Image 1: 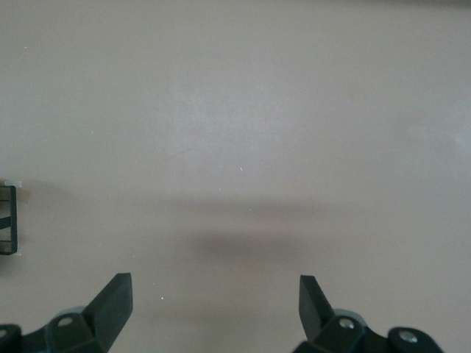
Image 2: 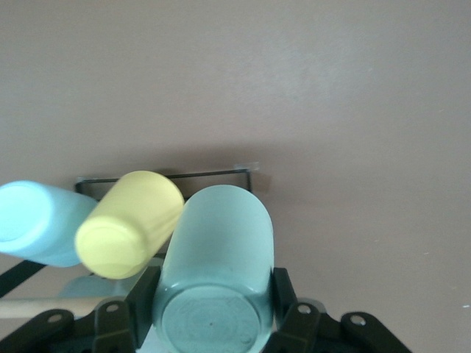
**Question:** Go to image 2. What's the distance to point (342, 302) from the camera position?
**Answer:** 15.7 inches

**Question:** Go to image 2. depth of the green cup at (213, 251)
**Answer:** 5.5 inches

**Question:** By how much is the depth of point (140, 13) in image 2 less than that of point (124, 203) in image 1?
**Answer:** 8.6 inches

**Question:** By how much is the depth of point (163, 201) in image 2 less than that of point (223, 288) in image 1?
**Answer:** 11.9 inches

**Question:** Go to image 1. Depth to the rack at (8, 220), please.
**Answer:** 20.6 inches

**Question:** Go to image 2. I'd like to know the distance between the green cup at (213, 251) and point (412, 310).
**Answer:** 15.4 inches

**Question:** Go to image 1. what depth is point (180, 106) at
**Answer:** 20.9 inches

